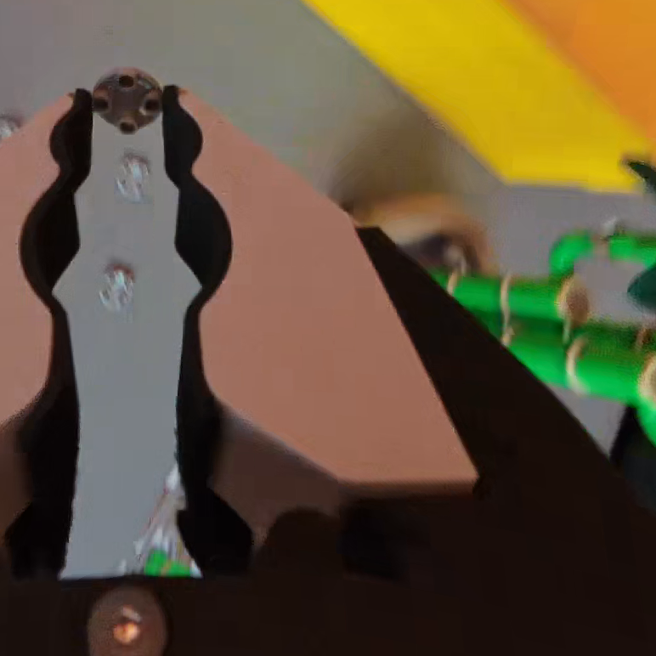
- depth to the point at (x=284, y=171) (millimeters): 106
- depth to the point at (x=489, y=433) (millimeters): 80
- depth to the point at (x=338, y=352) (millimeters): 83
